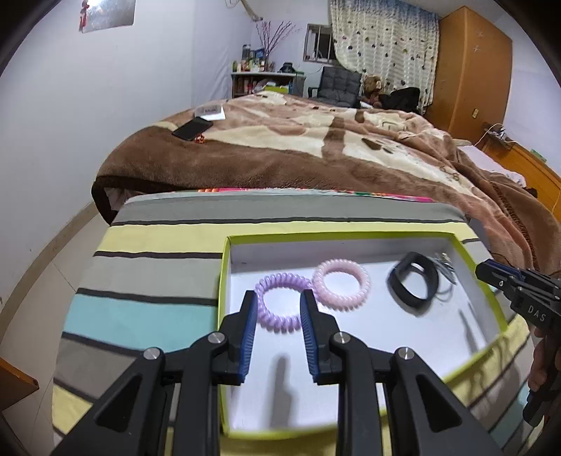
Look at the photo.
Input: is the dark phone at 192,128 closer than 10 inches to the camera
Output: no
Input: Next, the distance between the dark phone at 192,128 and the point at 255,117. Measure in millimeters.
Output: 279 millimeters
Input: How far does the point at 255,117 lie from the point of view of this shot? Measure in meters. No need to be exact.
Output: 0.77 meters
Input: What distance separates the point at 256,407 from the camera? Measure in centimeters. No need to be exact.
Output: 11 centimeters
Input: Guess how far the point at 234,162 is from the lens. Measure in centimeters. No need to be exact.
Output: 48 centimeters
